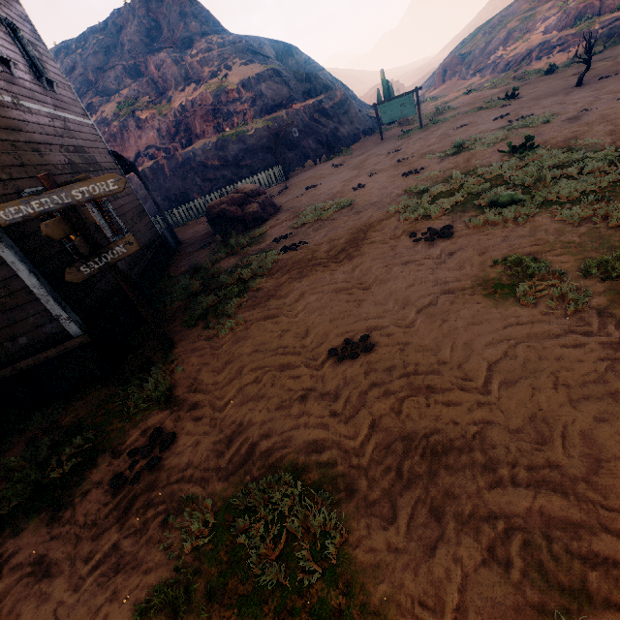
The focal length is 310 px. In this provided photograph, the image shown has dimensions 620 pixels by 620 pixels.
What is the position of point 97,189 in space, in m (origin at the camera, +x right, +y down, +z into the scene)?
(-3.13, -1.78, 4.56)

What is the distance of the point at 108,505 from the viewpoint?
11.3ft

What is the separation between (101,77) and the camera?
3362 centimetres

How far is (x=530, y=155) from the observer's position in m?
8.07

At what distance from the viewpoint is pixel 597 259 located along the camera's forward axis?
4184mm

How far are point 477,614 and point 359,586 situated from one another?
73 centimetres

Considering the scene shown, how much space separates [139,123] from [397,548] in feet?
104

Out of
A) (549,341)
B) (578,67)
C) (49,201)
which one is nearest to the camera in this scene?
(549,341)

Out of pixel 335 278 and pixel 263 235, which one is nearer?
pixel 335 278

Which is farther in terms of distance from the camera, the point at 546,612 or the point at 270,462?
the point at 270,462

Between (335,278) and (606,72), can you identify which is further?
(606,72)

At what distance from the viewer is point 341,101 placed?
2452 cm

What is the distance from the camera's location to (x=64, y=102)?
8.81 m

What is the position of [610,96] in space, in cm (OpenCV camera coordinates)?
(1020, -724, 1051)

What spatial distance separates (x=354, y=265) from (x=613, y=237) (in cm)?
397

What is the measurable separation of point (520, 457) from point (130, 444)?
443 centimetres

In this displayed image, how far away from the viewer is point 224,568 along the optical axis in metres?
2.58

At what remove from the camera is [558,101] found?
41.6 ft

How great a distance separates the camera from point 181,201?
20297 mm

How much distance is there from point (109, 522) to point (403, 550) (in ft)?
9.85

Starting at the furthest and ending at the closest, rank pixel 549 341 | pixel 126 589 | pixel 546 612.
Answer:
pixel 549 341 → pixel 126 589 → pixel 546 612

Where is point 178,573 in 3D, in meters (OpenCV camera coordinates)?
(-1.12, 2.24, 2.63)

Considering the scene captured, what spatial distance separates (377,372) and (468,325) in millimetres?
1347
